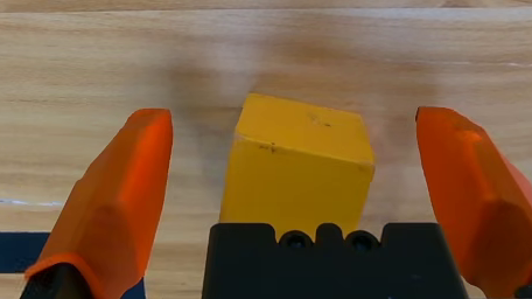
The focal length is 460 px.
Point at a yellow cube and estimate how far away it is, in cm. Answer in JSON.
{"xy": [301, 169], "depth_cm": 12.0}
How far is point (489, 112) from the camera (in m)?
0.158
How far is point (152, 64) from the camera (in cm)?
16.0
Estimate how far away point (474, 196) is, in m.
0.110
